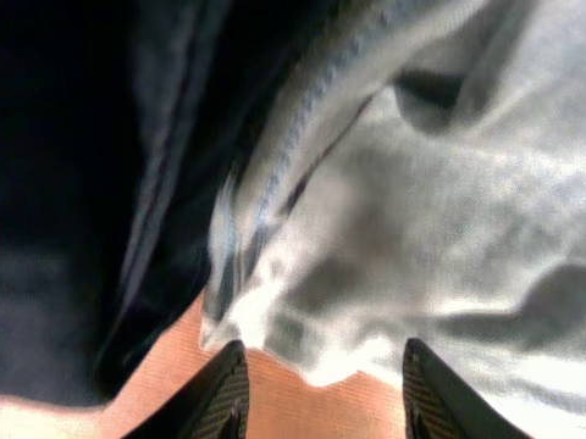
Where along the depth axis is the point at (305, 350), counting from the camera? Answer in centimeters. about 11.2 cm
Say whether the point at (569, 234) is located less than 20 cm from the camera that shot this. yes
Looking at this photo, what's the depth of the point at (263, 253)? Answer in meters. about 0.098 m
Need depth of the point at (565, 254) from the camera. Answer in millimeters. about 88 mm
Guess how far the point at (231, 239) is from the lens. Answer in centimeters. about 9.5 cm
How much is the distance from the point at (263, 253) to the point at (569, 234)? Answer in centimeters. about 7.2 cm
